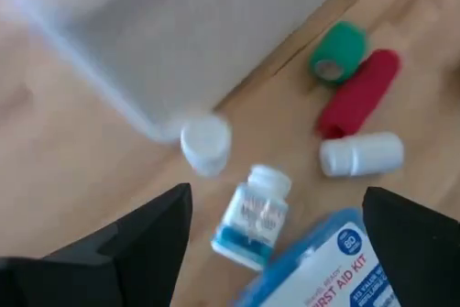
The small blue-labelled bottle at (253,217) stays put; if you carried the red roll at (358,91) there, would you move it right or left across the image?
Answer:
left
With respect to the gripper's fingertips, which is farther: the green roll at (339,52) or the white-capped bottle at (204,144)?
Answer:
green roll
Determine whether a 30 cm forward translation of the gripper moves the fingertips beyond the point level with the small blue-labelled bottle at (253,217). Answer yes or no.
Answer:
Yes.
